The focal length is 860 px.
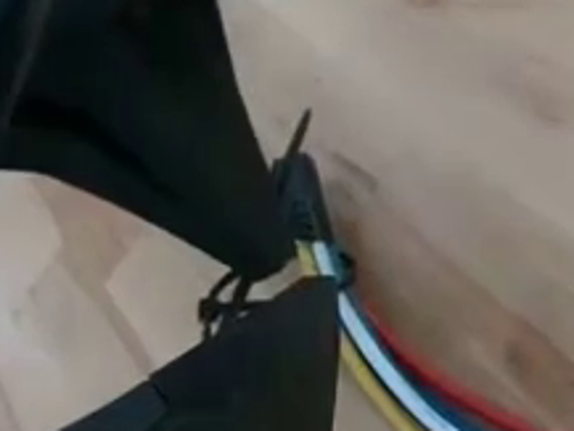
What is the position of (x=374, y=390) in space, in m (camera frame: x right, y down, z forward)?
(0.028, 0.055, 0.272)

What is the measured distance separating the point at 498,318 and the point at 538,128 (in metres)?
0.06

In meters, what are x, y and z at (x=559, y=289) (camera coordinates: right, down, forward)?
(0.081, 0.022, 0.248)

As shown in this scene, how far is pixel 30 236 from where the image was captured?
1.359 feet

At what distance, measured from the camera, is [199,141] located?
20.2 cm

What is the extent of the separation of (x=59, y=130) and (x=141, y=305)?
161 millimetres

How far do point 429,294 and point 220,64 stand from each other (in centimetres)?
10.9

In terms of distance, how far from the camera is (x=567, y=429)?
0.767 ft

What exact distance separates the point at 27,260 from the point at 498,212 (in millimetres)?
230

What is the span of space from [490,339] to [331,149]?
0.10 meters

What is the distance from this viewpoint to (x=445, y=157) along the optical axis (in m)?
0.29

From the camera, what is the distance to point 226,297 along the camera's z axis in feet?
1.08

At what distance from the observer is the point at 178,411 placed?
7.3 cm

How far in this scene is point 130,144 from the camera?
7.96 inches

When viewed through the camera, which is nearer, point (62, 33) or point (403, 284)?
point (62, 33)

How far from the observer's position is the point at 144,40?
19.3 centimetres

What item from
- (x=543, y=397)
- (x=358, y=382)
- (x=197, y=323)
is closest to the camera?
(x=543, y=397)

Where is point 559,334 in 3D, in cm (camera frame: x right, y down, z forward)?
(8.0, 3.5, 24.4)

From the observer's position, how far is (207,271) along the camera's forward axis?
0.34m

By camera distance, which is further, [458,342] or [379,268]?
[379,268]

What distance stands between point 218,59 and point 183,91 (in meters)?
0.01

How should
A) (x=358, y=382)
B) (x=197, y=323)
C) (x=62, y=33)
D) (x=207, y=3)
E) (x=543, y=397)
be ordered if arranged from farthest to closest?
(x=197, y=323) > (x=358, y=382) > (x=543, y=397) > (x=207, y=3) > (x=62, y=33)

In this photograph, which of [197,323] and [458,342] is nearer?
[458,342]
